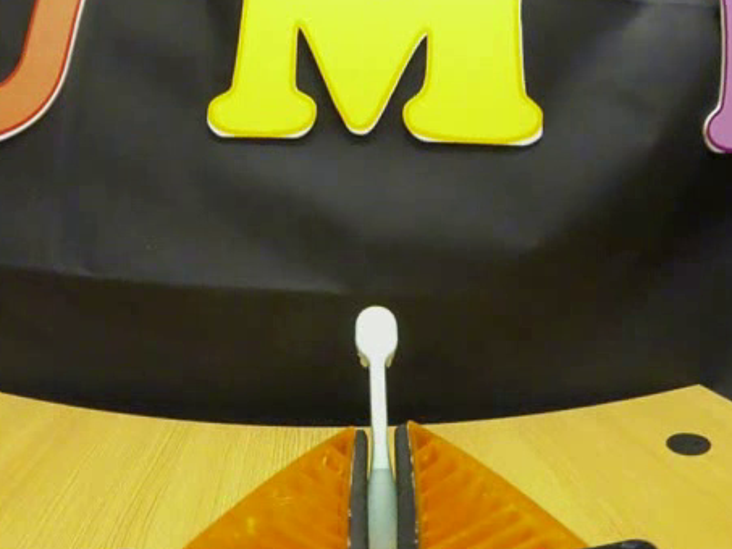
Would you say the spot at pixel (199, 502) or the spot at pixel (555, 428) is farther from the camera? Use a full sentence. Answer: Comparing the spot at pixel (199, 502) with the spot at pixel (555, 428), the object at greater depth is the spot at pixel (555, 428).
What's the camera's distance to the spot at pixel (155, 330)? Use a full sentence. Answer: Along the camera's viewing axis, the spot at pixel (155, 330) is 47.3 centimetres out.
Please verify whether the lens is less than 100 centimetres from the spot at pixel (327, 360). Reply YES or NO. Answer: YES
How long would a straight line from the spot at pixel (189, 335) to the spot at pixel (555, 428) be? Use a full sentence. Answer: From the spot at pixel (189, 335) to the spot at pixel (555, 428) it is 39.2 centimetres.
